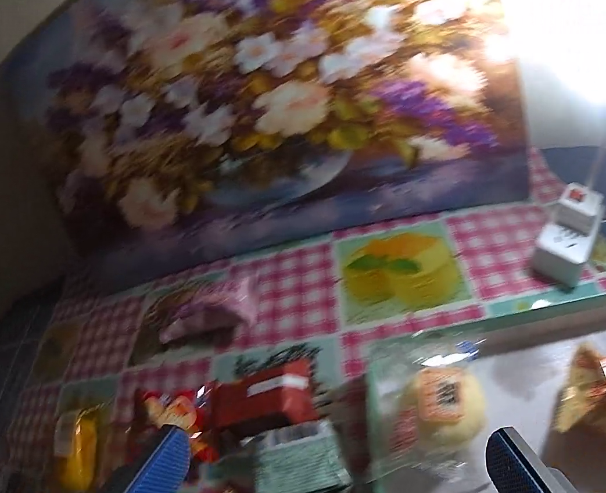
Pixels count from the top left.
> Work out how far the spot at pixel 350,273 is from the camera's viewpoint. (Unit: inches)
13.7
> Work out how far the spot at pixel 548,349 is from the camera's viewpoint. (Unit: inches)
8.6
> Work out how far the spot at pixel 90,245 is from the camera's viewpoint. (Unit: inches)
17.4
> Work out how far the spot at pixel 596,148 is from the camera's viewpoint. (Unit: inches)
16.0
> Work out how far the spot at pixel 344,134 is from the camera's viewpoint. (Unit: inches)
14.0
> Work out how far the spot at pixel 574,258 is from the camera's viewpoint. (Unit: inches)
9.5
